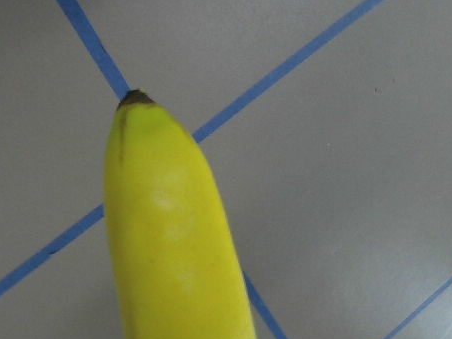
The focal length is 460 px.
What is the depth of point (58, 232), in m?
0.318
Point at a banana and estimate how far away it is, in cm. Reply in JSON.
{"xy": [185, 312], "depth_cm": 11.5}
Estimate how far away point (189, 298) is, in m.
0.116
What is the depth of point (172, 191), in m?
0.125
